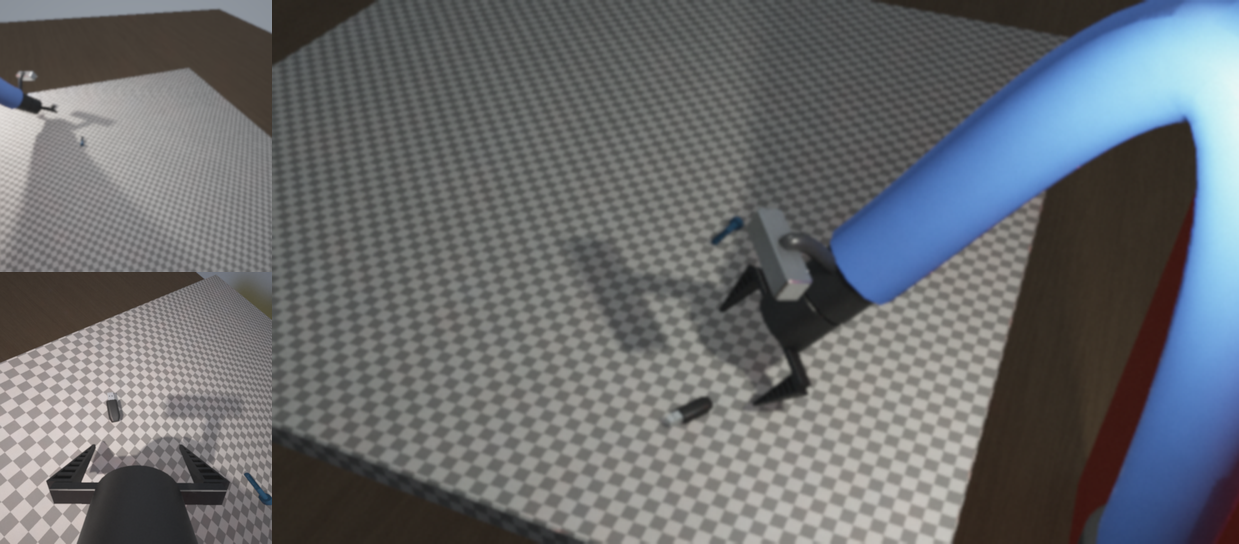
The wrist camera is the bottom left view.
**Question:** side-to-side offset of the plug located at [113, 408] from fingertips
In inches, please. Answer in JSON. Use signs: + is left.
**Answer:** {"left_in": 1.3}

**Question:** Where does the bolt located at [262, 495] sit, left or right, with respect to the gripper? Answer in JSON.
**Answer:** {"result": "right"}

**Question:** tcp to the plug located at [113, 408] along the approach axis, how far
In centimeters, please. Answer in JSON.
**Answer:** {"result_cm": 3.7}

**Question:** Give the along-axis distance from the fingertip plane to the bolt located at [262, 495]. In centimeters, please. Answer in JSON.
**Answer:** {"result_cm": 1.2}

